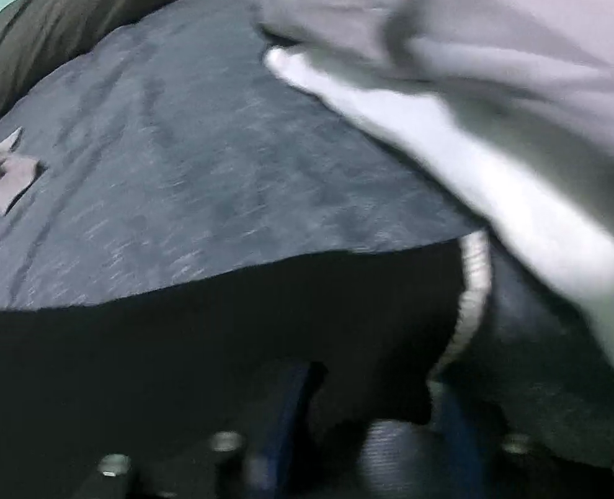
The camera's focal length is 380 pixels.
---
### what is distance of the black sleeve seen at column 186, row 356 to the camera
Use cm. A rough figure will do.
15 centimetres

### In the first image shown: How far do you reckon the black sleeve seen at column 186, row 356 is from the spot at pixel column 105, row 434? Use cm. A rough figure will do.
5 centimetres

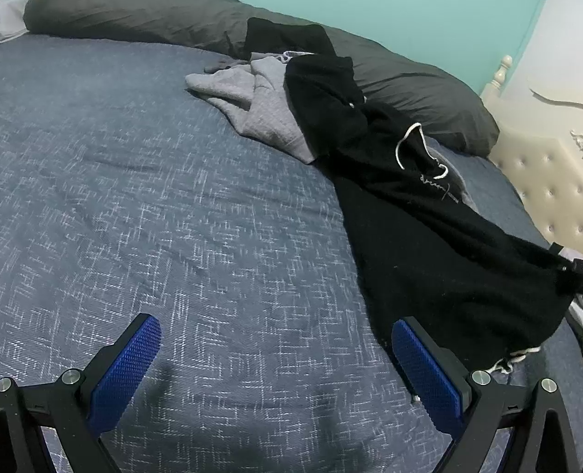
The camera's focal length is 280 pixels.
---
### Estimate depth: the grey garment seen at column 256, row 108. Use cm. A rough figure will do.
37 centimetres

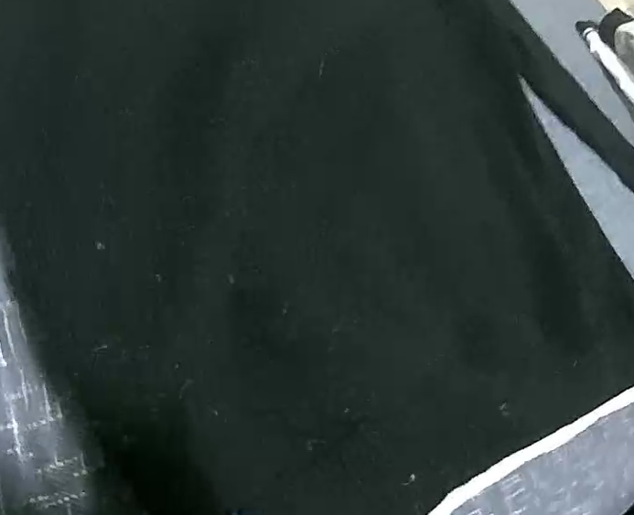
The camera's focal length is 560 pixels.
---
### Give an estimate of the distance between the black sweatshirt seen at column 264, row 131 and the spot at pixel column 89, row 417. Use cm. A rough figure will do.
14 centimetres

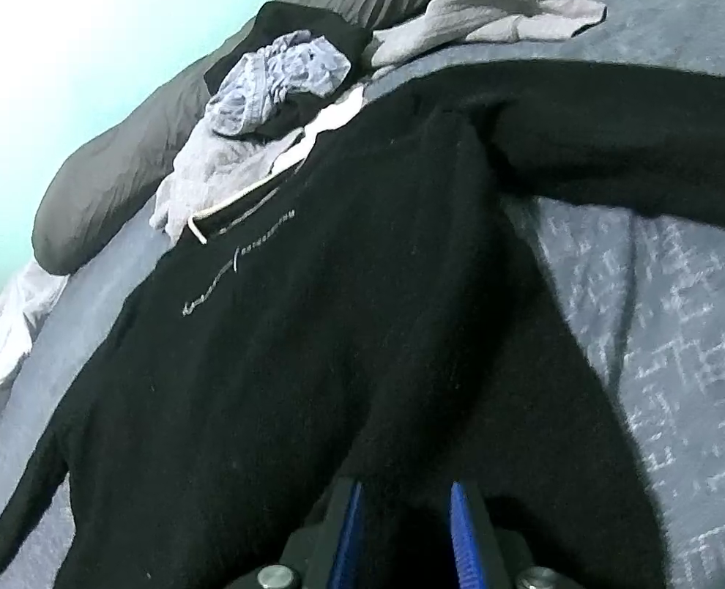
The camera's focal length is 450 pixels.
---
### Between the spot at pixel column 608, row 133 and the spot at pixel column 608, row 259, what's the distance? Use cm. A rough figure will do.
7 centimetres

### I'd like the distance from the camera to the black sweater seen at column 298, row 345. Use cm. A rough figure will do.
21 centimetres

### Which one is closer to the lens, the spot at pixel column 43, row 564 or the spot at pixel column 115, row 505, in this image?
the spot at pixel column 115, row 505

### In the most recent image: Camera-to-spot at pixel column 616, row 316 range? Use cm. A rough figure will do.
15 centimetres

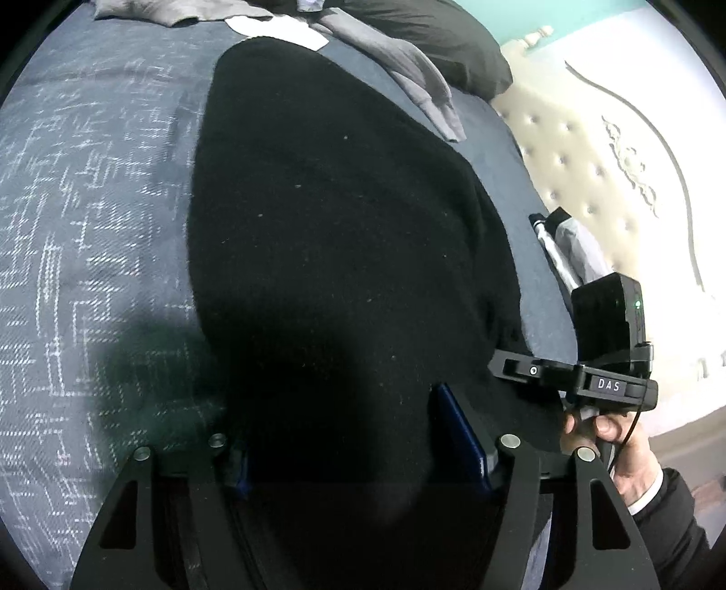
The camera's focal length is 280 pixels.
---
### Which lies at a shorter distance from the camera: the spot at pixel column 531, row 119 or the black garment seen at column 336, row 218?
the black garment seen at column 336, row 218

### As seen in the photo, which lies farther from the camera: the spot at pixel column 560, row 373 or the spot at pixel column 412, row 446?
the spot at pixel column 560, row 373

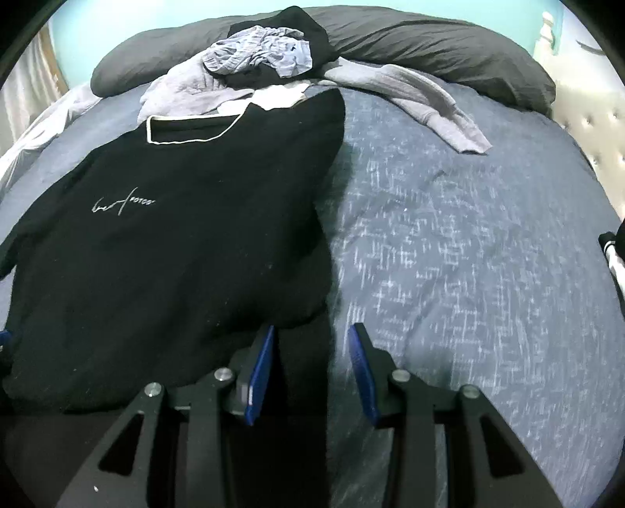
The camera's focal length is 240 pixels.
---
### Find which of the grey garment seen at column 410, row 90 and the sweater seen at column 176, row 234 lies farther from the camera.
the grey garment

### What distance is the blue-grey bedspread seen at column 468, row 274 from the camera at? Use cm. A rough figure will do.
15 centimetres

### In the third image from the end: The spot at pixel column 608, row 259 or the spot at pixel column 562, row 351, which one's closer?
the spot at pixel column 562, row 351

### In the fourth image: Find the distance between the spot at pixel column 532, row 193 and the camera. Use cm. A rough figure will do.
23 centimetres

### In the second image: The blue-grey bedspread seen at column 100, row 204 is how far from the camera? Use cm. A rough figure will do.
20 centimetres

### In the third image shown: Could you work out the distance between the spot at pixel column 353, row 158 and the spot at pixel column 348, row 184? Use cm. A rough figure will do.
2 centimetres

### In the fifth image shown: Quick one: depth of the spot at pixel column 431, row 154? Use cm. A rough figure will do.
16 centimetres

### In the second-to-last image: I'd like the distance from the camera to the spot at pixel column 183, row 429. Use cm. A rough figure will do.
8 centimetres

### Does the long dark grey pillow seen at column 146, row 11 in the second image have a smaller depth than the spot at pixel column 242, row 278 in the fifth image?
nope

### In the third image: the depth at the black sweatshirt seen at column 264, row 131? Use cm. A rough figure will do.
24 centimetres

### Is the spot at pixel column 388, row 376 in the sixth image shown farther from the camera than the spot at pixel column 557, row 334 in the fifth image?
nope

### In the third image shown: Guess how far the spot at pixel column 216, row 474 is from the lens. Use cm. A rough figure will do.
16 centimetres

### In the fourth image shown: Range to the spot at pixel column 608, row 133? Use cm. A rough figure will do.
18 centimetres

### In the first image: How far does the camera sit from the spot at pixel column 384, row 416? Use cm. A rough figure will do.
10 centimetres

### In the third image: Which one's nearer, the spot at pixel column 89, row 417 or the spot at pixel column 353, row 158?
the spot at pixel column 89, row 417

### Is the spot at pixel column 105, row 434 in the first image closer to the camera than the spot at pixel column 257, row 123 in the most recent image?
yep

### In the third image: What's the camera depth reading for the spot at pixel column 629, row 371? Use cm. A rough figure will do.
35 centimetres

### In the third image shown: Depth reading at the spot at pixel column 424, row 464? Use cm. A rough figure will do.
21 centimetres

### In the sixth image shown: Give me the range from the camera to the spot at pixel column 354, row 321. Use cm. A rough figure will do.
13 centimetres

